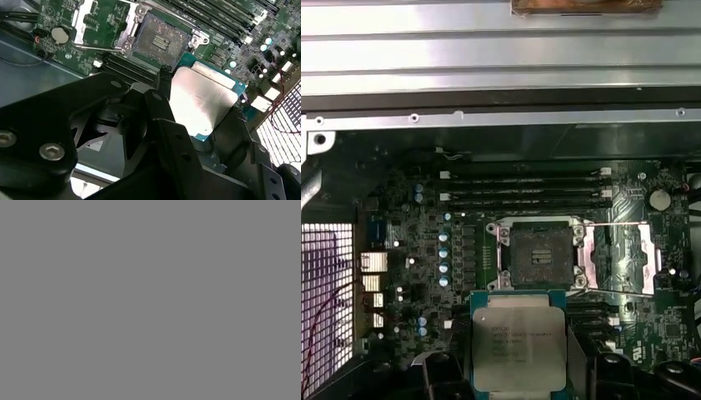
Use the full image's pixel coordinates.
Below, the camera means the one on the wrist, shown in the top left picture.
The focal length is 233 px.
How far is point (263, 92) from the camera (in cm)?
30.1
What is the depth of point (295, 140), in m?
0.237
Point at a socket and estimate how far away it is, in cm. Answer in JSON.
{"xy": [158, 41], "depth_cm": 28.6}
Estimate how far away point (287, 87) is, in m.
0.286
